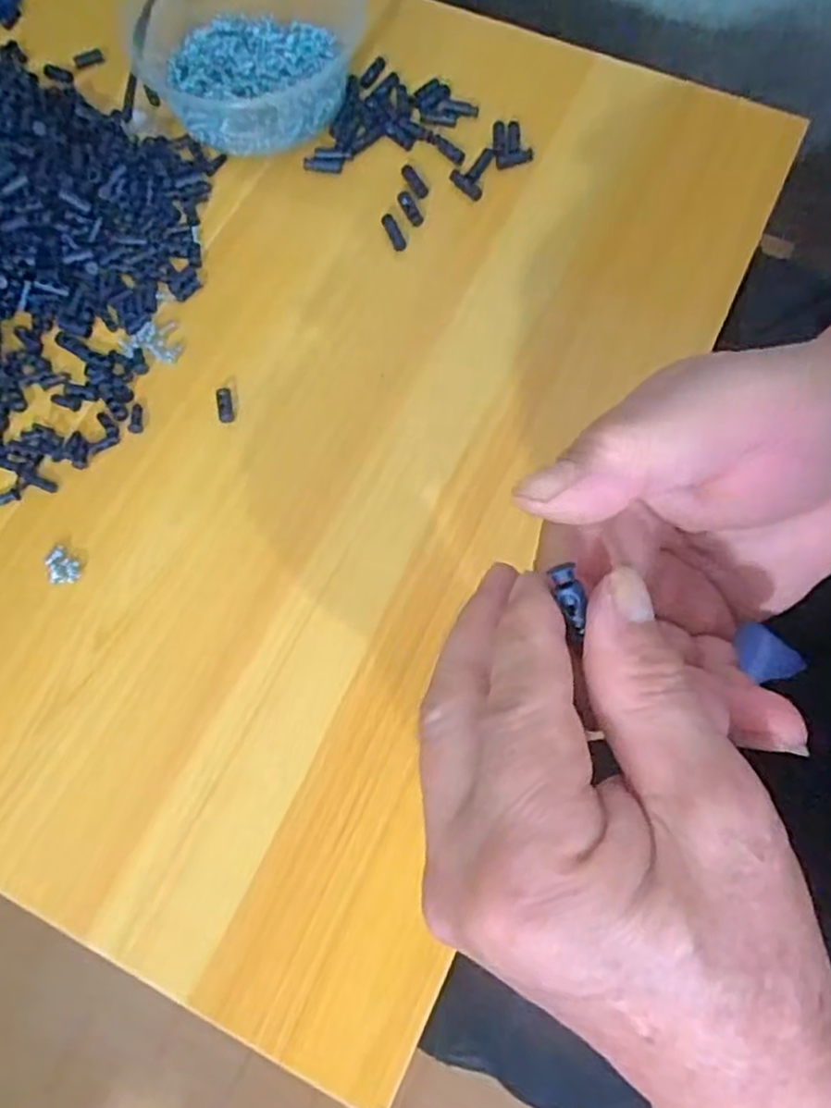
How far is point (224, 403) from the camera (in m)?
0.40
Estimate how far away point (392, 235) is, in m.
0.44
